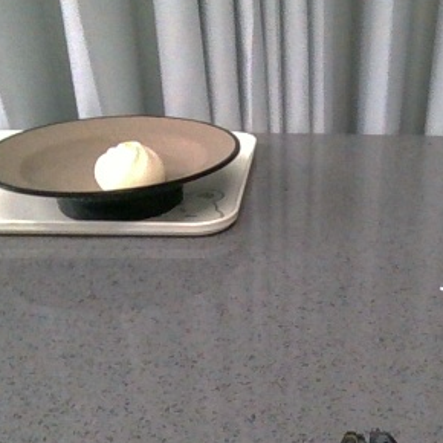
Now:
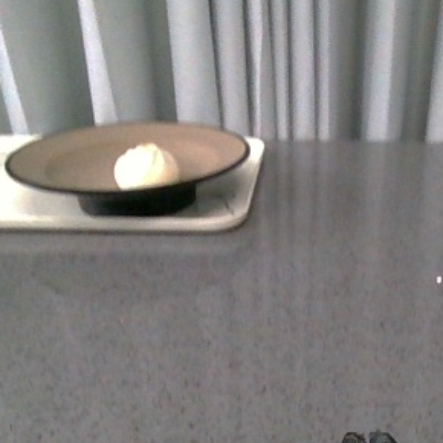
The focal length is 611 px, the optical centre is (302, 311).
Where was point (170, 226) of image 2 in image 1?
[154, 229]
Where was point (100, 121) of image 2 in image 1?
[83, 114]
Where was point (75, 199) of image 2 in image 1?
[53, 200]
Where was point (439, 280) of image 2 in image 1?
[442, 288]
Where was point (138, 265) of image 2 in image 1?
[119, 272]
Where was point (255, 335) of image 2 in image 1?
[244, 352]
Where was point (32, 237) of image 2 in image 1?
[7, 242]
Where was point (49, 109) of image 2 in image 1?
[30, 101]
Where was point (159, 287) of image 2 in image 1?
[141, 298]
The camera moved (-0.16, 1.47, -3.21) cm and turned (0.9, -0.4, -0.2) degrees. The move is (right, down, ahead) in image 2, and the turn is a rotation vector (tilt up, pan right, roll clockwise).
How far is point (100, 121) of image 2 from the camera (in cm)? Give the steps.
Match in image 1: (83, 114)
Lens distortion: small
Without the rotation = (83, 114) rotated by (-0.9, 0.4, 0.2) degrees = (90, 124)
Parallax in x = 90 - 100 = -10 px
Pixels from centre = 90 - 302 = -212 px
Depth = (focal length * move right - pixels from centre * move ahead) / parallax = (611 * (-0.16) - (-212) * (-3.21)) / (-10) = (-97.76 - 680.52) / (-10) = -778.28 / (-10) = 77.8 cm
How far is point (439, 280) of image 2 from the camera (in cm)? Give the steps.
Match in image 1: (442, 288)
Lens distortion: small
Without the rotation = (442, 288) rotated by (-0.9, 0.4, 0.2) degrees = (446, 298)
Parallax in y = 298 - 280 = 18 px
Pixels from centre = 298 - 311 = -13 px
Depth = (focal length * move down - pixels from centre * move ahead) / parallax = (611 * 1.47 - (-13) * (-3.21)) / 18 = (898.17 - 41.73) / 18 = 856.44 / 18 = 47.6 cm
